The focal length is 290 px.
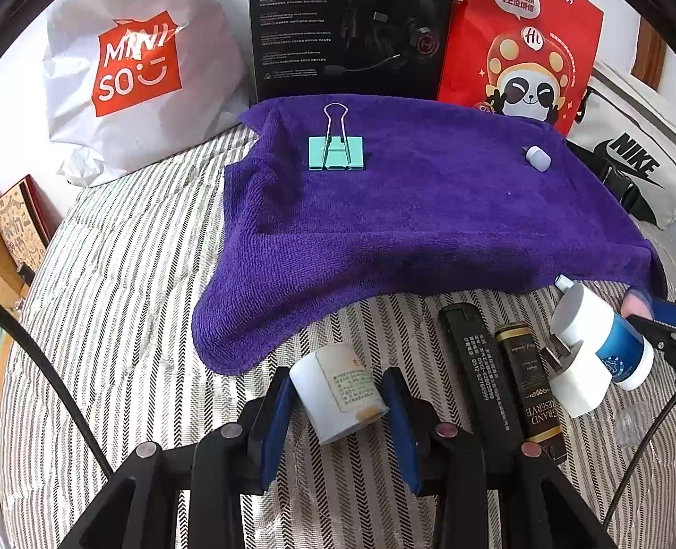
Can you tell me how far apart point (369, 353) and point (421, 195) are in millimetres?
124

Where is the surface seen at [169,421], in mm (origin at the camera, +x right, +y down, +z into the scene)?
(-79, 66, 105)

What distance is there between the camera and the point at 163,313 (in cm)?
14.2

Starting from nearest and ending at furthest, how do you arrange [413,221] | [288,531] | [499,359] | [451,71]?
[288,531] → [499,359] → [413,221] → [451,71]

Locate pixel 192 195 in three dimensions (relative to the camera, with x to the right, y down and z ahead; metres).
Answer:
(-0.116, -0.066, 0.206)

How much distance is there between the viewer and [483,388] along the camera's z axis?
4.28 inches

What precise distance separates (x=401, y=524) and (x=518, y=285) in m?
0.141

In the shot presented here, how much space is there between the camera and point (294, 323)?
134mm

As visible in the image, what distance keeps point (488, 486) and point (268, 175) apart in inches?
6.71

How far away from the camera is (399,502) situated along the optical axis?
8.8 cm

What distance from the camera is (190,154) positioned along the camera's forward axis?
0.252 metres

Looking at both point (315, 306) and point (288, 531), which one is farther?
point (315, 306)

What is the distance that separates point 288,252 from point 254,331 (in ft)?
0.126

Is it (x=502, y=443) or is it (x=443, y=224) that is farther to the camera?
(x=443, y=224)

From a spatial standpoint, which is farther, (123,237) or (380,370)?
(123,237)

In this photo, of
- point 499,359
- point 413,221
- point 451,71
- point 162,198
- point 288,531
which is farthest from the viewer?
point 451,71

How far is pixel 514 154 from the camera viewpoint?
263 mm

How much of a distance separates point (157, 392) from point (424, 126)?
312 mm

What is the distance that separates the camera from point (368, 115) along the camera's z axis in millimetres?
253

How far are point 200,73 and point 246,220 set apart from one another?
18.9 centimetres

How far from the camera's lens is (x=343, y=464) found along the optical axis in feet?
0.324

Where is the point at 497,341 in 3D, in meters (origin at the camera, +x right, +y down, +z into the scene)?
(0.082, 0.033, 0.130)

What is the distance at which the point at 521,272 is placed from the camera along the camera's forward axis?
13.9 cm
